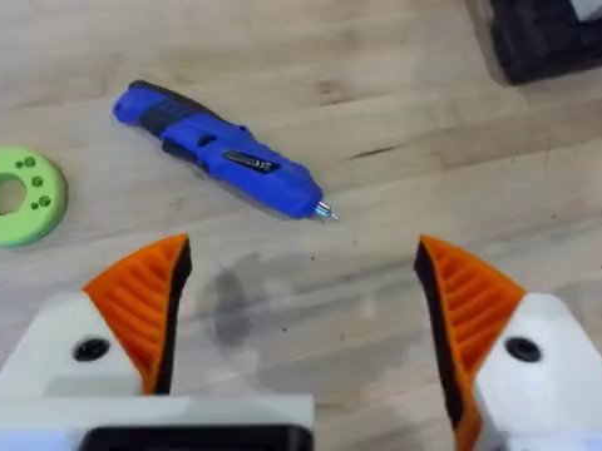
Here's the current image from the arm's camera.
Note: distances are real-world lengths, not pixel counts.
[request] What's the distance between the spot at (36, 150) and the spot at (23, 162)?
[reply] 2.6 centimetres
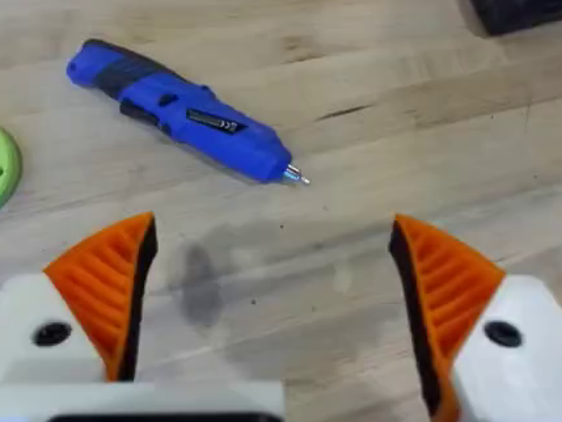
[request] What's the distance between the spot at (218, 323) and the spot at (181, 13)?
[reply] 28.7 centimetres
